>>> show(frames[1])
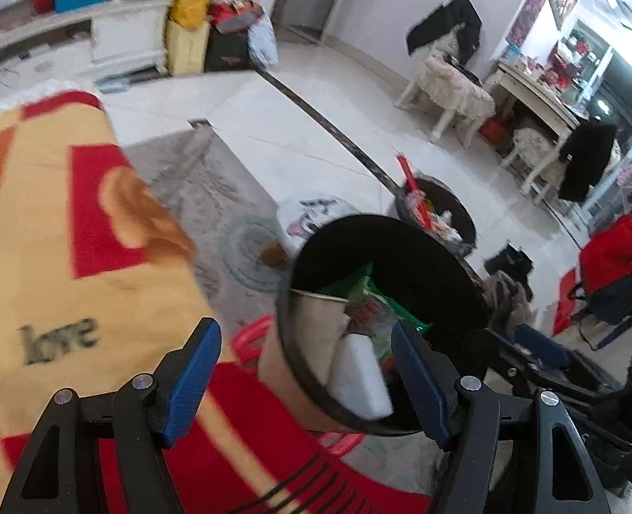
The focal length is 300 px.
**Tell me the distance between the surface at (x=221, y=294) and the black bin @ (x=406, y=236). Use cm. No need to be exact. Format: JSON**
{"value_cm": 53}

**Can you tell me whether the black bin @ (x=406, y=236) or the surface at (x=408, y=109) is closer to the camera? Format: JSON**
{"value": "black bin @ (x=406, y=236)"}

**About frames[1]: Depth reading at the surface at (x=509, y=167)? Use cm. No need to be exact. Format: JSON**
{"value_cm": 221}

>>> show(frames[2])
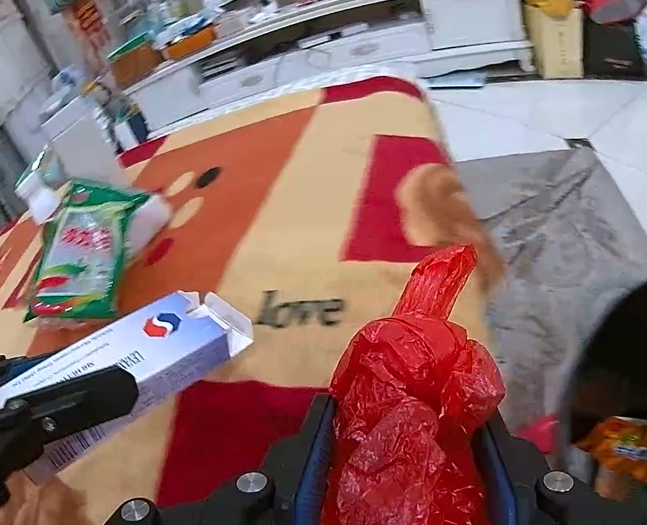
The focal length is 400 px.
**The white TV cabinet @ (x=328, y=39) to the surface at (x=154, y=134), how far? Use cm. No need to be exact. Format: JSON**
{"value_cm": 106}

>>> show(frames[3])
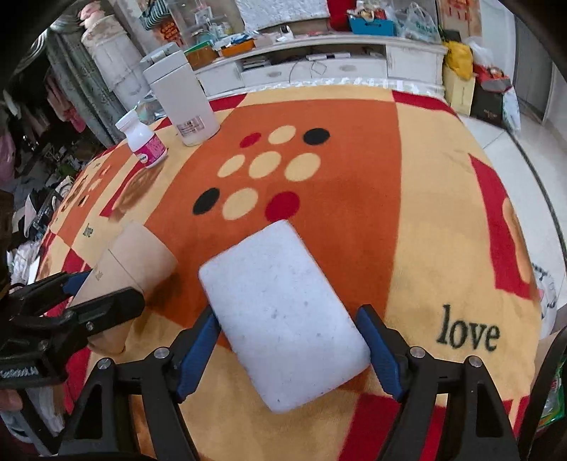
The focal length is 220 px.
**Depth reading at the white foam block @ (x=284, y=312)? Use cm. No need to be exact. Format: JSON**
{"value_cm": 9}

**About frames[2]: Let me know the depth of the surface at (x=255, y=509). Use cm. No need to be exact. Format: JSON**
{"value_cm": 7}

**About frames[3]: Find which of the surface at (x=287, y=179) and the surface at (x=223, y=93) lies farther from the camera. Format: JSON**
{"value": "surface at (x=223, y=93)"}

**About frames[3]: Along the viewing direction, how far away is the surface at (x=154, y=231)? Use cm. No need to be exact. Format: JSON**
{"value_cm": 21}

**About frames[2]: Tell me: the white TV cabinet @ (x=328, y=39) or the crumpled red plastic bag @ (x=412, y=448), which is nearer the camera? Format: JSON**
{"value": "crumpled red plastic bag"}

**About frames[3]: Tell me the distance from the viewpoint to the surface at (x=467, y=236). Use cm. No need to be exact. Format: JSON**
{"value_cm": 12}

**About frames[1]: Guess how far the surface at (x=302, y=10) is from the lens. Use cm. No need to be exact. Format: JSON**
{"value_cm": 283}

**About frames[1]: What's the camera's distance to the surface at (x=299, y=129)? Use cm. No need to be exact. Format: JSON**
{"value_cm": 129}

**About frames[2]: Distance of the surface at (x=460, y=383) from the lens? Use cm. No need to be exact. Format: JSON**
{"value_cm": 9}

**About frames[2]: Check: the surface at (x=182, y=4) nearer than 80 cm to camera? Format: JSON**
{"value": false}

